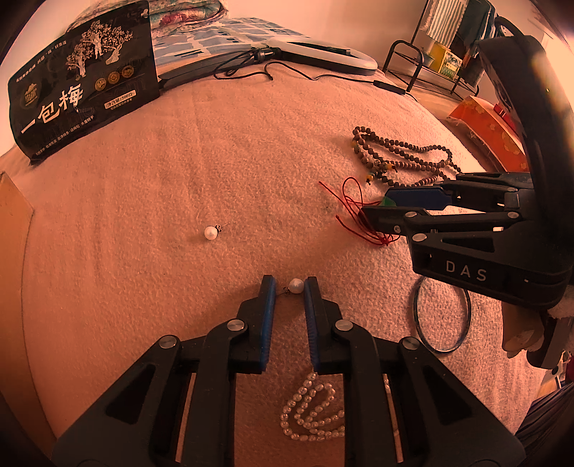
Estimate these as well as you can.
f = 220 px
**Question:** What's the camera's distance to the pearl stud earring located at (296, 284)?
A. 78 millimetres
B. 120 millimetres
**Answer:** B.

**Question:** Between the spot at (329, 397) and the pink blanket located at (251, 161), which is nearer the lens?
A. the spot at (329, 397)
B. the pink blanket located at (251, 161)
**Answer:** A.

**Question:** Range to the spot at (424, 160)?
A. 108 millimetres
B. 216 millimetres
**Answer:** B.

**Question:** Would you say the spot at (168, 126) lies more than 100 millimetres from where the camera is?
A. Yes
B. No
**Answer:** A.

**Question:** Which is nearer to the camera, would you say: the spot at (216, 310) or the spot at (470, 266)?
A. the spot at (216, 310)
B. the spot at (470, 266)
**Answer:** B.

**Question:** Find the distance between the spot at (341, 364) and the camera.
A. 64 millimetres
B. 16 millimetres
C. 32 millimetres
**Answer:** A.

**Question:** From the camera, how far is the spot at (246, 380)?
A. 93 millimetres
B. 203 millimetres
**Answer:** A.

